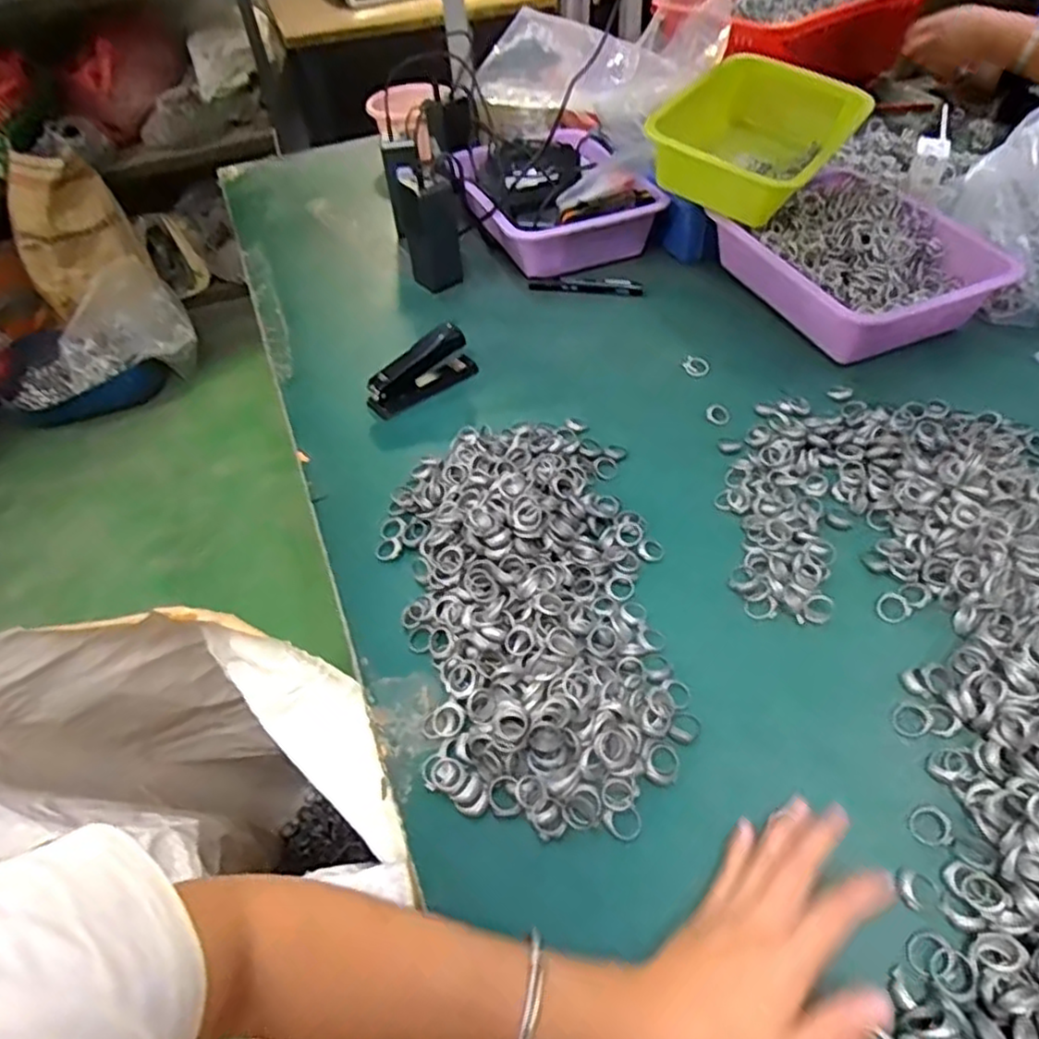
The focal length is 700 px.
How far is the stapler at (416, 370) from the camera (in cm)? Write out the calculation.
Edge pixels: (369, 395), (465, 345)
True size ≈ 11.6 cm
Apparent size = √((465 − 369)² + (395 − 345)²) = 108 px
Depth = focal length × true size / apparent size = 700 × 11.6 / 108 = 75.2 cm
